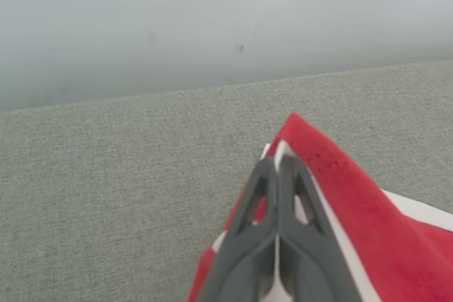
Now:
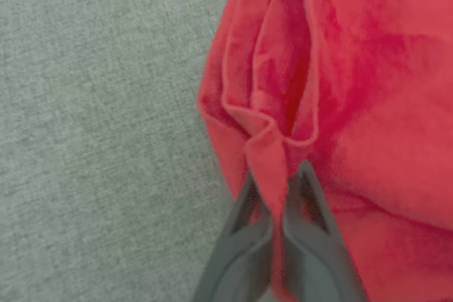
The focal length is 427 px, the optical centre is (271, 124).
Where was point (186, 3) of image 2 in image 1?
[184, 255]
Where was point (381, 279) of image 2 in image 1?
out of view
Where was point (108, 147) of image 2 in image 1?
out of view
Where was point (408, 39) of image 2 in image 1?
out of view
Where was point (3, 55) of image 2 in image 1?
[52, 277]
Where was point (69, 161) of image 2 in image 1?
out of view
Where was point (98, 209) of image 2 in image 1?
out of view
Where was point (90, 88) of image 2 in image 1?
out of view
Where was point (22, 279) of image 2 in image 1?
out of view
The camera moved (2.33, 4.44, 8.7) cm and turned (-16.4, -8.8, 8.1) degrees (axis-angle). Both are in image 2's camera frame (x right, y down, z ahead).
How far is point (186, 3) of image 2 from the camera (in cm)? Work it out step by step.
In image 1: (184, 255)
Lens distortion: small
Without the rotation = (184, 255) rotated by (16.4, 8.8, -8.1) degrees = (263, 134)
Disparity in y = 134 − 3 = 131 px
Pixels from centre = 134 − 124 = 10 px
Depth = (focal length × move down − pixels from centre × move ahead) ÷ disparity = (427 × 4.44 − 10 × 8.7) ÷ 131 = (1895.88 − 87) ÷ 131 = 1808.88 ÷ 131 = 13.8 cm
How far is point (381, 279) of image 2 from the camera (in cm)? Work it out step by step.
In image 1: out of view, so can't triangulate
Depth ≈ 10.1 cm
